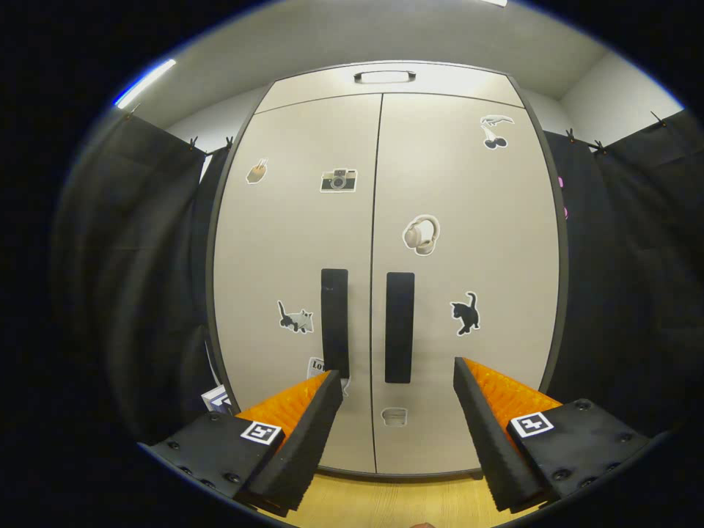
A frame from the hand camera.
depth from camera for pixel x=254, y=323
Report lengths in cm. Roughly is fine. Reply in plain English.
From the lens, pixel x=254, y=323 is about 36 cm away.
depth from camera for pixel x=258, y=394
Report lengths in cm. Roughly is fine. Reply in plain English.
From the lens, pixel x=258, y=394 is about 35 cm away.
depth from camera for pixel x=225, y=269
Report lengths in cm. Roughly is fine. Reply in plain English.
From the lens, pixel x=225, y=269 is about 37 cm away.
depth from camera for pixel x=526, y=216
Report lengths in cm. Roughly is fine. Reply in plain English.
From the lens, pixel x=526, y=216 is about 25 cm away.
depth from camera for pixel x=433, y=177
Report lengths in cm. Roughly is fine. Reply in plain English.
From the lens, pixel x=433, y=177 is about 28 cm away.
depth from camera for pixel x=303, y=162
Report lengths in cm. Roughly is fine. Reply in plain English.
From the lens, pixel x=303, y=162 is about 34 cm away.
